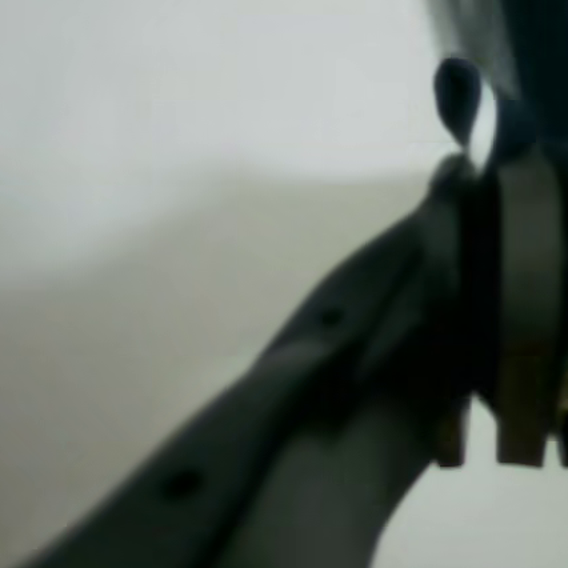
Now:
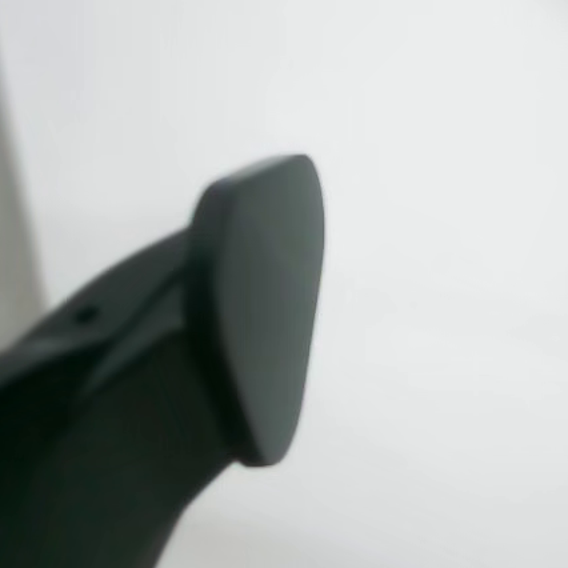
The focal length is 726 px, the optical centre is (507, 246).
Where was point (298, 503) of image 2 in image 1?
[106, 302]
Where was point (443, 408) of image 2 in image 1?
[221, 162]
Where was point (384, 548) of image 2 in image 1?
[199, 336]
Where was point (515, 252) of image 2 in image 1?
out of view
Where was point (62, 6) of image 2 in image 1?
out of view
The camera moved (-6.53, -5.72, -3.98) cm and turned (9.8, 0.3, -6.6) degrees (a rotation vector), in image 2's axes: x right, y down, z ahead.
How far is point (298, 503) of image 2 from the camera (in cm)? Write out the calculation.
In image 1: (106, 302)
Lens distortion: small
Corrected for the turn = (106, 302) rotated by (-9.8, -0.3, 6.6) degrees = (81, 381)
Disparity in x = 81 - 298 = -217 px
Pixels from centre = 81 - 507 = -426 px
Depth = (focal length * move right - pixels from centre * move ahead) / disparity = (726 * (-6.53) - (-426) * (-3.98)) / (-217) = (-4740.78 - 1695.48) / (-217) = -6436.26 / (-217) = 29.7 cm
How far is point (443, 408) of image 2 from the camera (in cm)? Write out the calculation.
In image 1: (221, 162)
Lens distortion: small
Corrected for the turn = (221, 162) rotated by (-9.8, -0.3, 6.6) degrees = (224, 254)
Disparity in x = 224 - 443 = -219 px
Pixels from centre = 224 - 507 = -283 px
Depth = (focal length * move right - pixels from centre * move ahead) / disparity = (726 * (-6.53) - (-283) * (-3.98)) / (-219) = (-4740.78 - 1126.34) / (-219) = -5867.12 / (-219) = 26.8 cm
